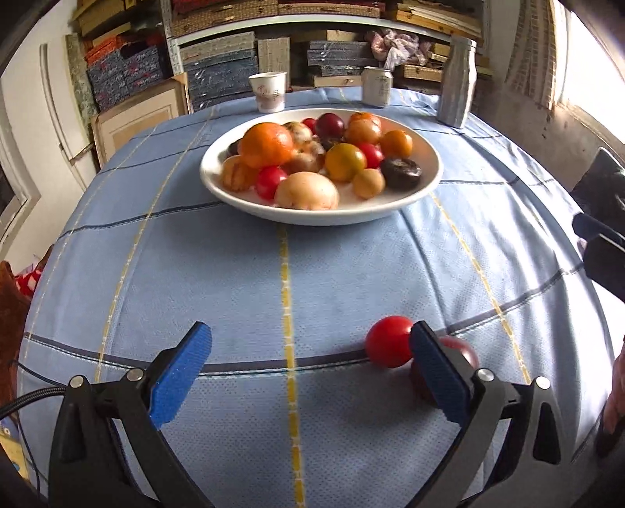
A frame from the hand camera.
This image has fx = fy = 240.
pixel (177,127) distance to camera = 431 mm
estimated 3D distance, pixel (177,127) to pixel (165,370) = 555 mm
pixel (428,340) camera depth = 90 mm
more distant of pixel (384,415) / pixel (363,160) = pixel (363,160)
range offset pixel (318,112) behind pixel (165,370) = 247 mm
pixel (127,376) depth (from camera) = 61 mm
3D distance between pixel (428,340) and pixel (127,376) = 121 mm
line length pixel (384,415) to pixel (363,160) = 203 mm
